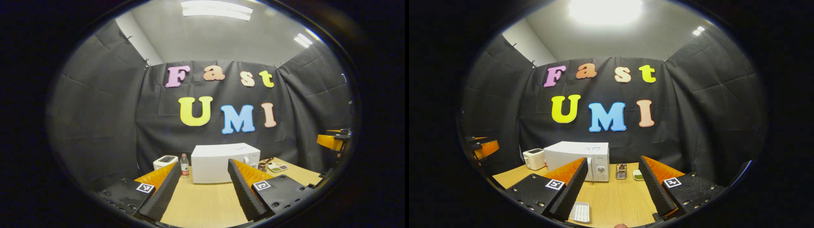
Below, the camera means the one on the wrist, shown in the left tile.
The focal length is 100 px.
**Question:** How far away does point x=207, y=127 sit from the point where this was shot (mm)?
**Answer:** 984 millimetres

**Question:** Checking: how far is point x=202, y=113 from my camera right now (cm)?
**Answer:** 101.0 centimetres

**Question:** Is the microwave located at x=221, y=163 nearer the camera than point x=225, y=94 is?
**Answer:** yes

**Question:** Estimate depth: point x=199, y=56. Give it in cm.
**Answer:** 230.5 centimetres

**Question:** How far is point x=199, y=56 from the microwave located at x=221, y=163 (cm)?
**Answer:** 279.2 centimetres

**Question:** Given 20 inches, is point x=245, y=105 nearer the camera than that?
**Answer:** no

